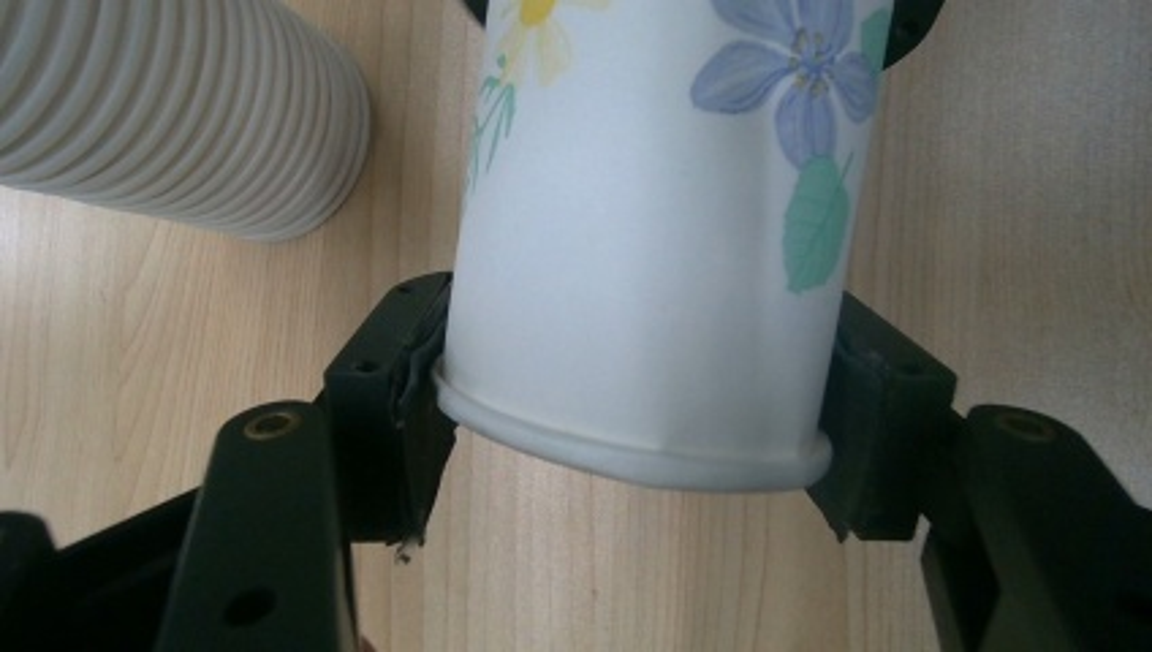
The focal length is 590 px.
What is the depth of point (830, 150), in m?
0.07
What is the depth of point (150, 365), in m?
0.21
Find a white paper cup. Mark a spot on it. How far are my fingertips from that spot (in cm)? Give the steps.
Where the fingertips would meet: pixel (628, 336), depth ≈ 11.2 cm
White paper cup: pixel (675, 118), depth ≈ 6.5 cm
Forward = object depth - fingertip depth = 6.5 - 11.2 = -4.7 cm
Right of the fingertips ≈ 0.1 cm
Down from the fingertips ≈ -2.5 cm
Straight-line distance = √(forward² + right² + down²) = √((-4.7)² + 0.1² + (-2.5)²) = 5.3 cm
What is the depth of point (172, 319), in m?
0.21
